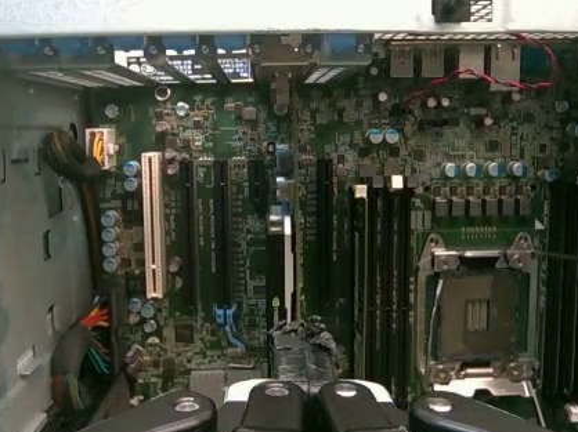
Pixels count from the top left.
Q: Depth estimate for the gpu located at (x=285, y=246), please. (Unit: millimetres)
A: 262 millimeters
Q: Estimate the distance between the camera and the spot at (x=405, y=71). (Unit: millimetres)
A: 308 millimeters
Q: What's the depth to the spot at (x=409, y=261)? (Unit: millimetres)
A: 338 millimeters
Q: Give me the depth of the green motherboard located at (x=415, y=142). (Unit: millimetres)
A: 328 millimeters
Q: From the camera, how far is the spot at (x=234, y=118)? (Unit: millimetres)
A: 322 millimeters
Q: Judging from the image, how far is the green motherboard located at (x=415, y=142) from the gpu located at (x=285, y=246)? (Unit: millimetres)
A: 118 millimeters
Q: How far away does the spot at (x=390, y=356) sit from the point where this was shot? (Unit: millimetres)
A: 346 millimeters
